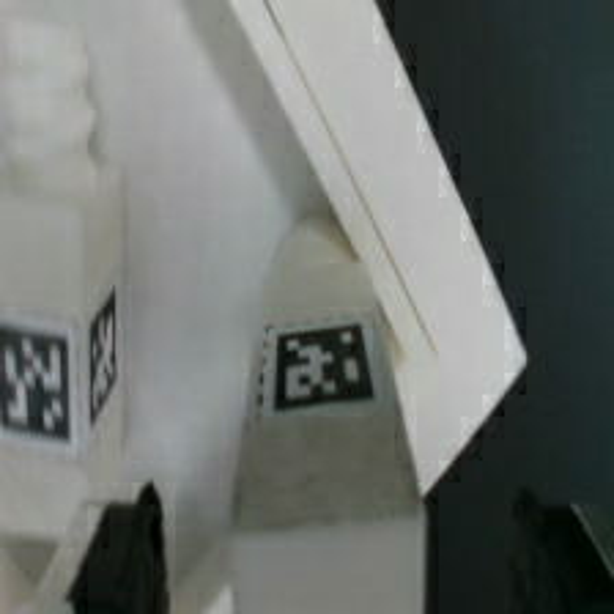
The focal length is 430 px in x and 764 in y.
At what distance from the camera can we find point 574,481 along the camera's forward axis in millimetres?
177

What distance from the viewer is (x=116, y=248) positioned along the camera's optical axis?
14.3 cm

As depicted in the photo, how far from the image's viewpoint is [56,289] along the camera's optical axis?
122mm

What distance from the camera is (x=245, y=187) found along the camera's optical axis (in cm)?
14.6

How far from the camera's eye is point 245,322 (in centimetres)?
15.6

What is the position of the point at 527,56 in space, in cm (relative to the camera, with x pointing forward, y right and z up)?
(14.2, 7.1, 4.5)

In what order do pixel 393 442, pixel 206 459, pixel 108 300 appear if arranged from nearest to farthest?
pixel 393 442, pixel 108 300, pixel 206 459

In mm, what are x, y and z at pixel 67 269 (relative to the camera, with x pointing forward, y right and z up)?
(121, -68, 5)

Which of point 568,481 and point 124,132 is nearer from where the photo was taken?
point 124,132

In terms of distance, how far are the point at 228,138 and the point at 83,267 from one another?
0.160ft

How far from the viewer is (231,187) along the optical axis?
0.478ft

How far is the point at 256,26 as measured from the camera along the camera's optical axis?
0.110 metres

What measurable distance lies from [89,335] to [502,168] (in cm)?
13.7

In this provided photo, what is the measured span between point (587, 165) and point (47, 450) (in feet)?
0.604

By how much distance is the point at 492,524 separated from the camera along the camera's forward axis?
0.180 meters

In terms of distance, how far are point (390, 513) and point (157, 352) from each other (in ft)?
0.372

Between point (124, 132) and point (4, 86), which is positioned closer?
point (4, 86)

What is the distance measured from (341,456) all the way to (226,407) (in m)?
0.095

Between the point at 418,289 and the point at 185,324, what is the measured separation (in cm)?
8.2

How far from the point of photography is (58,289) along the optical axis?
0.122m

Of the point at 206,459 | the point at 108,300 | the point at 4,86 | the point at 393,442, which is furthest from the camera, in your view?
the point at 206,459

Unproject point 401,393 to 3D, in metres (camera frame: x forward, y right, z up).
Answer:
(0.134, 0.028, -0.016)
